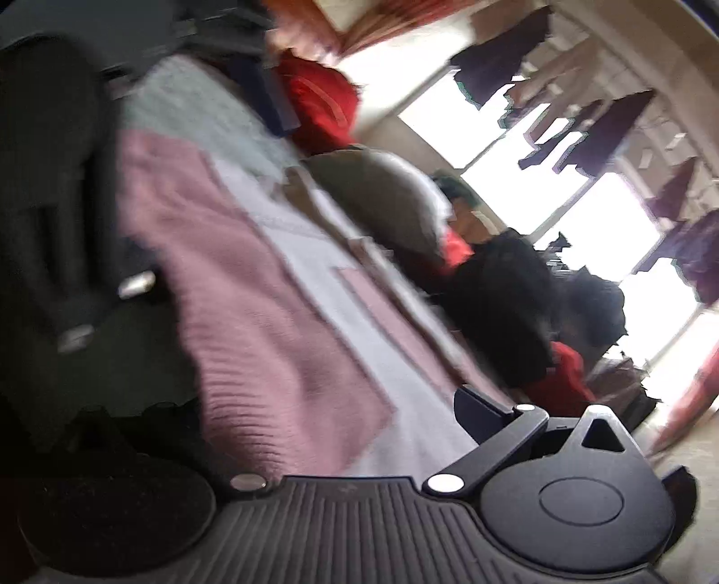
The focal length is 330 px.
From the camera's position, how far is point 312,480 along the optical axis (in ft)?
0.180

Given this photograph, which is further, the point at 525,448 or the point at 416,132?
the point at 416,132

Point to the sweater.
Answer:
[269,337]

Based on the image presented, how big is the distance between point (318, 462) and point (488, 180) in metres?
2.779

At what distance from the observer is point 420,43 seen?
1.842 m

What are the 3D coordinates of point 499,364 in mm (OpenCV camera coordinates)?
(369, 133, 746)

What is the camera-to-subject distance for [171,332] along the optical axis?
14.4 cm

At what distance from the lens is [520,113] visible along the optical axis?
5.895 feet

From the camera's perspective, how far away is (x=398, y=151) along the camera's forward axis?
2.548 meters

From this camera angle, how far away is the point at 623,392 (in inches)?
56.02

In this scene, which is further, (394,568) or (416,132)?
(416,132)

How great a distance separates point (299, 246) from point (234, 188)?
8.4 centimetres

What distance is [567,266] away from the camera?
5.692ft

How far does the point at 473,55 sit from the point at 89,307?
2.054 metres

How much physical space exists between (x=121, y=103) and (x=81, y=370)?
0.348ft

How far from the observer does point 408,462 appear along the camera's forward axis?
0.651 ft

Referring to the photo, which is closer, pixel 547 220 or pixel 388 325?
pixel 388 325

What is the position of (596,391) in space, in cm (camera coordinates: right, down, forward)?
(152.4, 50.1, 158.8)

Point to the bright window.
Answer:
[561,148]
